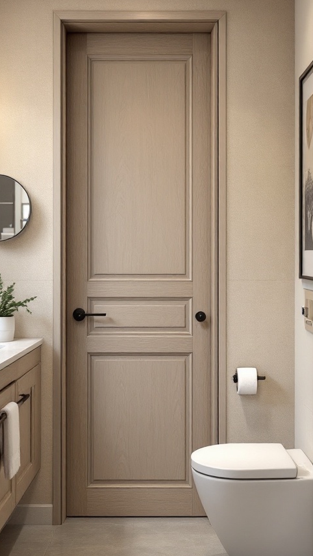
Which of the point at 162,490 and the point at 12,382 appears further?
the point at 162,490

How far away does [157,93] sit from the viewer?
3.08m

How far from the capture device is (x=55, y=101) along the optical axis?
9.65ft

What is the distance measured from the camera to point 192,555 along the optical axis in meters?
2.63

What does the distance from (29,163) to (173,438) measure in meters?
1.50

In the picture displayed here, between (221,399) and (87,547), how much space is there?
2.94 ft

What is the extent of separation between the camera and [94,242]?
3089mm

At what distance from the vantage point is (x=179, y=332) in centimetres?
310

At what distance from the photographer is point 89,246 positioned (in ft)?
10.1

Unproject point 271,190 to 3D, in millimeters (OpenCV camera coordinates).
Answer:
(541, -412, 2971)

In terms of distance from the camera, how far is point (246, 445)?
2.62 meters

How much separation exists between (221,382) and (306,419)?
434 mm

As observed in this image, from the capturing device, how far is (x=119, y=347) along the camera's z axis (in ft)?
10.1

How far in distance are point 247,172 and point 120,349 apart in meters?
1.05

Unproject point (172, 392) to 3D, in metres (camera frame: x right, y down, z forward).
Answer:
(0.08, 0.56, 3.08)

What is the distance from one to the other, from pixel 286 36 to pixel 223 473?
6.54ft

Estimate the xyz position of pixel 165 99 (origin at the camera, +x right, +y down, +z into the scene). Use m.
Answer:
(0.05, -0.88, 3.08)

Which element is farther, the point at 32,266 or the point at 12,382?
the point at 32,266

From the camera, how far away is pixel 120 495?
3.08m

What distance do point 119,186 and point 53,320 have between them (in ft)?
2.39
